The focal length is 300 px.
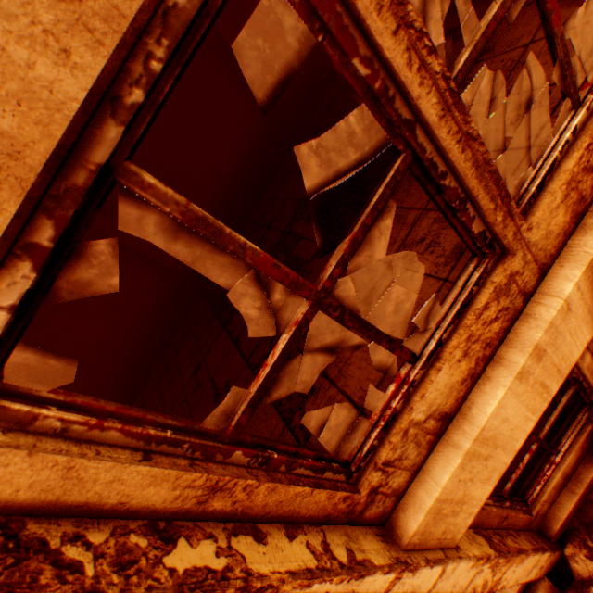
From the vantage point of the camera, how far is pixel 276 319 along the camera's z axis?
3498 millimetres

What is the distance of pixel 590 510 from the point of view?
3.30m

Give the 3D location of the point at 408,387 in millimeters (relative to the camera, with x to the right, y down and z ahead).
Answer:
(544, 444, 1443)

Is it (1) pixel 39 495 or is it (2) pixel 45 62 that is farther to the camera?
(1) pixel 39 495

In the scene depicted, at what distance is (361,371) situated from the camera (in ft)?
7.51

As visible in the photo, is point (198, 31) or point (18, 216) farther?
point (198, 31)

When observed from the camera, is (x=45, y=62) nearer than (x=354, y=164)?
Yes

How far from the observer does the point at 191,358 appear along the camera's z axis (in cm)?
483

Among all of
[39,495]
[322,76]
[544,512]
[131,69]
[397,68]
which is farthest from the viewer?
[322,76]

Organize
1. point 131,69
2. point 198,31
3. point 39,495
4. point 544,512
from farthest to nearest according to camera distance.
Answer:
point 544,512 → point 39,495 → point 198,31 → point 131,69

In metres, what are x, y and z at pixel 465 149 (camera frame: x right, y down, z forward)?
(0.60, -0.52, 1.06)

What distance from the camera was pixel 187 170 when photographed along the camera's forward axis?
735 centimetres

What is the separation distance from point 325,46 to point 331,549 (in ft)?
5.93

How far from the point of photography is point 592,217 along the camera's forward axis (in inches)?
62.1

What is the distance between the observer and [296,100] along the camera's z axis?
7195 millimetres

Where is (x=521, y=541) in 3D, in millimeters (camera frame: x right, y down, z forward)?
(2056, 2242, 2713)

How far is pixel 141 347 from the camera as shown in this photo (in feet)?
24.4

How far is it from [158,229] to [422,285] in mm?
7017

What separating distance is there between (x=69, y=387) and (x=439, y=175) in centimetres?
953

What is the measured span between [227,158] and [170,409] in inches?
242

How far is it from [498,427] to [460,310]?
0.75 meters

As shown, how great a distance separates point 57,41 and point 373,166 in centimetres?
338

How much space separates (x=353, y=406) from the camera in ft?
7.23
